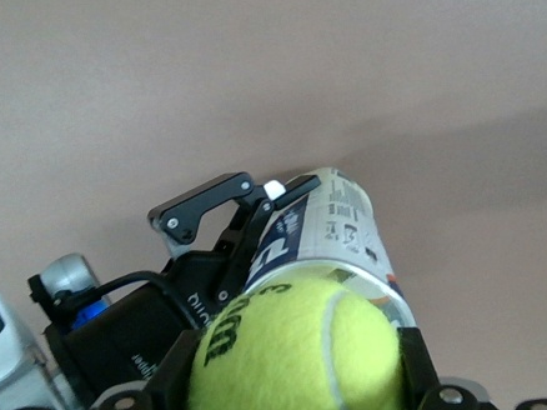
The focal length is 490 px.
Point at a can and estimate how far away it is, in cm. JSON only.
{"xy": [325, 235], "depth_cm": 22.0}
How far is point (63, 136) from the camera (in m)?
0.44
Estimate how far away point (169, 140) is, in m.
0.43
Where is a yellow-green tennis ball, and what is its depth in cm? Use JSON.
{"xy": [297, 373], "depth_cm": 11.0}
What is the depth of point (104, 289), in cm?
29.2
